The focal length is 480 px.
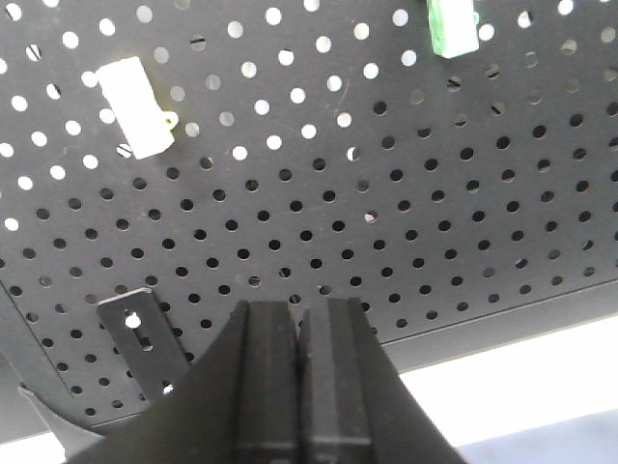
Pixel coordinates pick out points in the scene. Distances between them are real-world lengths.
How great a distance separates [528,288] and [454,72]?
11.6 cm

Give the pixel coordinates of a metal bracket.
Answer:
[136, 333]

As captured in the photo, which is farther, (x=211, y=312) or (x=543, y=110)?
(x=211, y=312)

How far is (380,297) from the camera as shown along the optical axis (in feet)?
0.772

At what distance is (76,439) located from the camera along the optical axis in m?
0.264

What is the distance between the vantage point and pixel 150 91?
0.192m

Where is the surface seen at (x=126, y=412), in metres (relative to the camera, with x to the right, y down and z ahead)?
(-0.093, 0.109, 0.258)

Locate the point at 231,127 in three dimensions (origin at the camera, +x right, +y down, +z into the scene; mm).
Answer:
(-28, -35, 201)

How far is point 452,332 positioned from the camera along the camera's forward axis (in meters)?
0.245

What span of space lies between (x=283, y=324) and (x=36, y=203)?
162 millimetres

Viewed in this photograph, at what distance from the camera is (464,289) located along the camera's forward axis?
0.235m

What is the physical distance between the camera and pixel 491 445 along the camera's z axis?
0.232m

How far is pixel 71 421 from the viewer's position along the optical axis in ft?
0.855

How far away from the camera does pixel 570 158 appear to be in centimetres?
21.0

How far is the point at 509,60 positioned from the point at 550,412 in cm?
16.8

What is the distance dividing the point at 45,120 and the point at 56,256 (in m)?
0.064

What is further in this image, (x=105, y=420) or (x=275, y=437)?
(x=105, y=420)
